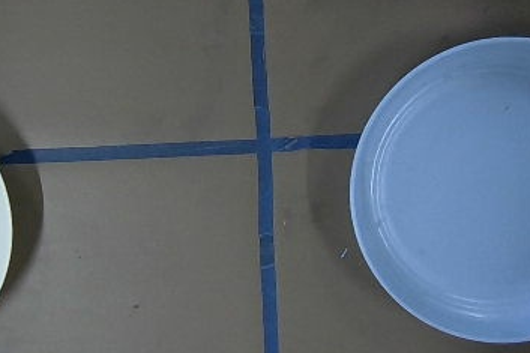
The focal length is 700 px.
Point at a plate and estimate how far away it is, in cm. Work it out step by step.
Location: (506, 170)
Edges: (505, 38), (505, 341)
Size in pixels = 341 - 38 = 303 px
Actual size: about 20.1 cm
Distance from the camera = focal length * actual size / size in pixels = 700 * 20.1 / 303 = 46.4 cm
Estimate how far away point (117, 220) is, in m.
0.491
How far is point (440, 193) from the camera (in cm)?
47.5
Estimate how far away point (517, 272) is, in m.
0.476
